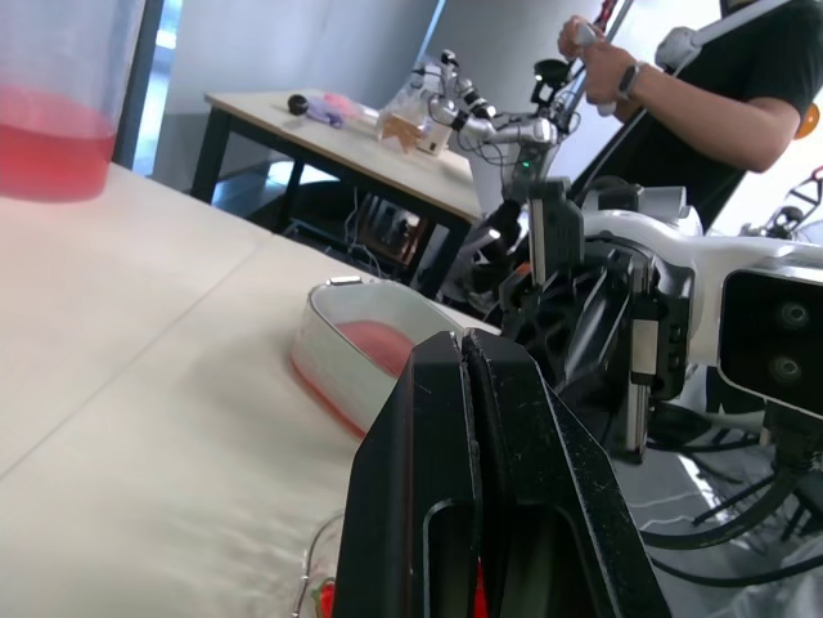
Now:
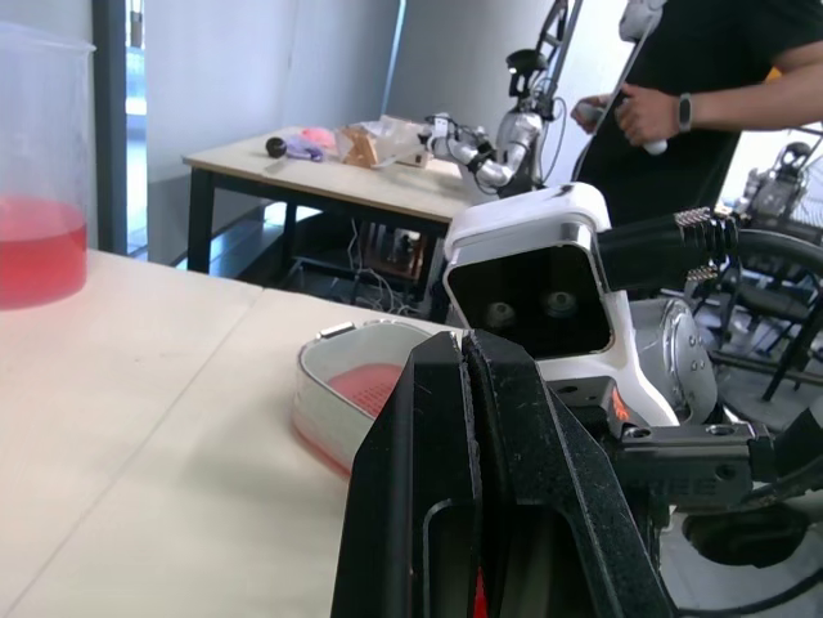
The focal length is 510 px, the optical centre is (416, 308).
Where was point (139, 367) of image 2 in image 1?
[147, 280]
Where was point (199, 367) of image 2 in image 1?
[205, 292]
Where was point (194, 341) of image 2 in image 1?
[202, 268]
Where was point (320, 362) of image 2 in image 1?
[327, 306]
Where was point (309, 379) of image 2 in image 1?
[316, 316]
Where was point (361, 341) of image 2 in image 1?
[367, 297]
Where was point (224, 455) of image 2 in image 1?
[222, 374]
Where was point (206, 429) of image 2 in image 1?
[207, 348]
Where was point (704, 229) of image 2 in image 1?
moved
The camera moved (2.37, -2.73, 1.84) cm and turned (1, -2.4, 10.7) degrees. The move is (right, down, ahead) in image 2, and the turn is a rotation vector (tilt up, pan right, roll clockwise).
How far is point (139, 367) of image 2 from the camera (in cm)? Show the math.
In image 1: (147, 280)
Lens distortion: small
Without the rotation = (147, 280) rotated by (-1, 2.4, -10.7) degrees = (174, 337)
Disparity in x = 174 - 139 = 35 px
Pixels from centre = 174 - 416 = -242 px
Depth = (focal length * move right - pixels from centre * move ahead) / disparity = (510 * 2.37 - (-242) * 1.84) / 35 = (1208.7 - (-445.28)) / 35 = 1653.98 / 35 = 47.3 cm
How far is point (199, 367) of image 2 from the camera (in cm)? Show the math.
In image 1: (205, 292)
Lens distortion: small
Without the rotation = (205, 292) rotated by (-1, 2.4, -10.7) degrees = (231, 338)
Disparity in x = 231 - 199 = 32 px
Pixels from centre = 231 - 416 = -185 px
Depth = (focal length * move right - pixels from centre * move ahead) / disparity = (510 * 2.37 - (-185) * 1.84) / 32 = (1208.7 - (-340.4)) / 32 = 1549.1 / 32 = 48.4 cm
